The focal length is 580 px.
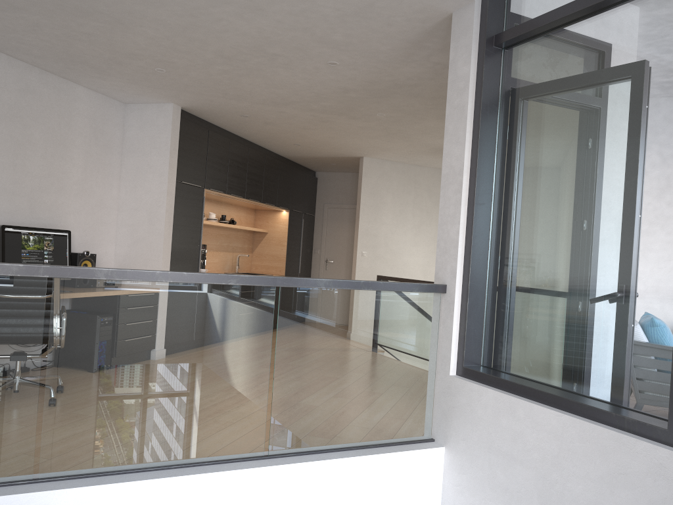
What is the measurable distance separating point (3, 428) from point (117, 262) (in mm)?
4105

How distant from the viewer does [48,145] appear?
5.35 metres

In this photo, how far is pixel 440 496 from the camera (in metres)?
3.24

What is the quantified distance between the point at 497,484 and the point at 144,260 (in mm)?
4484

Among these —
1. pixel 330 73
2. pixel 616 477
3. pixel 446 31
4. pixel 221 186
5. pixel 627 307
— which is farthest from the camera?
pixel 221 186

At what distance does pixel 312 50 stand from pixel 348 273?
6.32m

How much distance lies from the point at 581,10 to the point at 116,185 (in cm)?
499

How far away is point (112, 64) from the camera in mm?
4911

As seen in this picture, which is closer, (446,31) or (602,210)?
(602,210)

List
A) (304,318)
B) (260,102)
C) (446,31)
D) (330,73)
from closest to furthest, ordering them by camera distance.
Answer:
(304,318)
(446,31)
(330,73)
(260,102)

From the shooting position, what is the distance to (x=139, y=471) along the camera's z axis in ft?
8.49

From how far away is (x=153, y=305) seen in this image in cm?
261

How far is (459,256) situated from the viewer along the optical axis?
3.26 meters

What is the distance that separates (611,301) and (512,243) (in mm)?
667

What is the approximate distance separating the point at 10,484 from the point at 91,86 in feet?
14.2

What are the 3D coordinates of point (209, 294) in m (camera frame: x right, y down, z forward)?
(-0.59, 0.19, 2.72)

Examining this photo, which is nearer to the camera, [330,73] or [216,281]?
[216,281]

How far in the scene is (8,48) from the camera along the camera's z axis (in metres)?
4.70

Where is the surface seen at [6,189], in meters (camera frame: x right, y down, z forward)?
(-2.80, -0.53, 4.95)

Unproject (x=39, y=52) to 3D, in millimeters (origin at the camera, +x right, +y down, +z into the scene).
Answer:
(-2413, -1624, 4728)

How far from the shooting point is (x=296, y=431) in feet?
9.66

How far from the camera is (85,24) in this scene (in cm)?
405

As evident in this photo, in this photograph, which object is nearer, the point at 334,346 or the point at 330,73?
the point at 334,346
